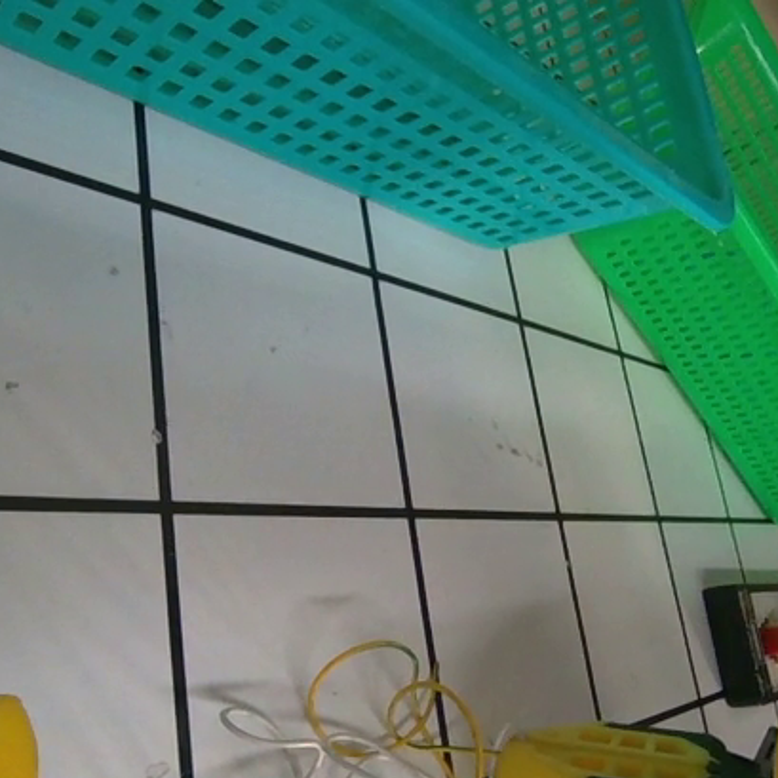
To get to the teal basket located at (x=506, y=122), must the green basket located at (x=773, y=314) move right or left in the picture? left
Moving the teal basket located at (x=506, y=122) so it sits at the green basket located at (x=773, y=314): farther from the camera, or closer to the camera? farther
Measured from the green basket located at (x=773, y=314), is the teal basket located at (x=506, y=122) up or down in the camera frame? up
